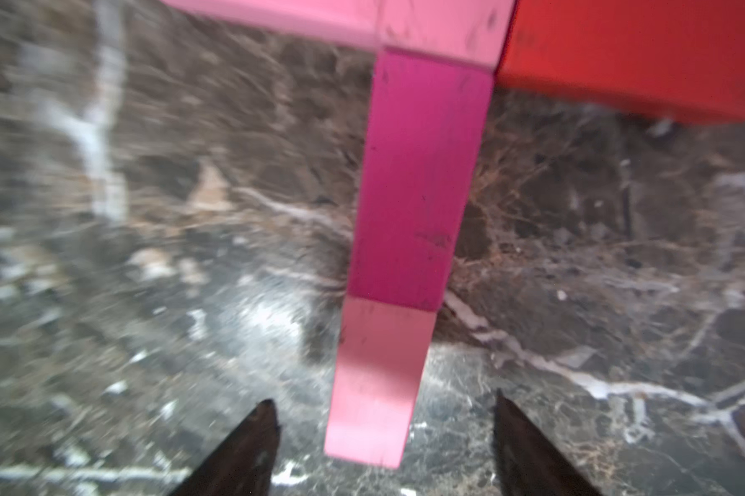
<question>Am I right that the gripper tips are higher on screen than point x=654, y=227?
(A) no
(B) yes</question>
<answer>(A)</answer>
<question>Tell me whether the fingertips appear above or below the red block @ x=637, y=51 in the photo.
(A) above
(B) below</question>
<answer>(B)</answer>
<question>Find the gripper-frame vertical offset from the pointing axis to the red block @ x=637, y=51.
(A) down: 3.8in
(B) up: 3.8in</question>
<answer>(B)</answer>
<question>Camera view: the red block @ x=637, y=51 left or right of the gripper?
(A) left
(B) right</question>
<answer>(B)</answer>
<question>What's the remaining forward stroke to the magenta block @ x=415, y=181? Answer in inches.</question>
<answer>0.4in</answer>
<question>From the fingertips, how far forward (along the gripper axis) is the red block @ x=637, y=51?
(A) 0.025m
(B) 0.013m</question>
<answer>(B)</answer>
